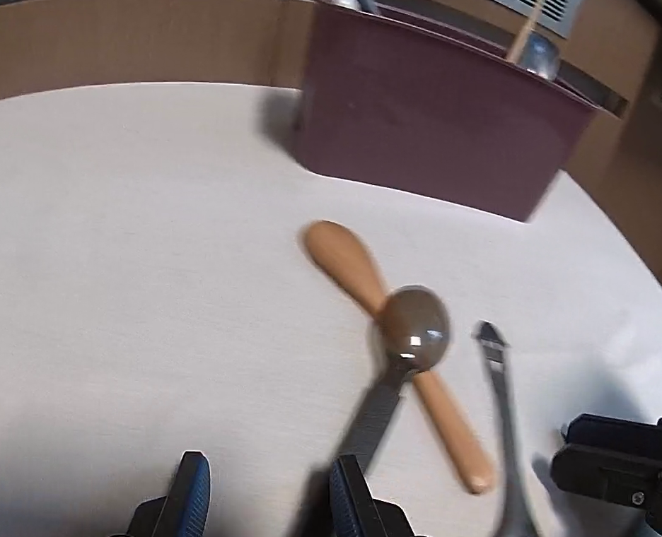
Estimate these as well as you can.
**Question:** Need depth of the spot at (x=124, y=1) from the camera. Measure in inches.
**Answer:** It's roughly 10.7 in from the lens.

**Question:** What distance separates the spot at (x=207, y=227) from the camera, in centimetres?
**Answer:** 19.9 cm or so.

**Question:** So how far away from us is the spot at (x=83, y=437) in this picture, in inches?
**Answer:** Looks like 4.4 in.

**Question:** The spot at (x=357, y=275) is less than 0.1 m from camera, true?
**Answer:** no

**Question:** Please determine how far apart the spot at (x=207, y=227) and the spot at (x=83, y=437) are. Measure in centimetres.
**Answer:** My estimate is 11.4 cm.

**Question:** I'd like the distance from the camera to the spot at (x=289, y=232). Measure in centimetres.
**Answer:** Looks like 21.1 cm.

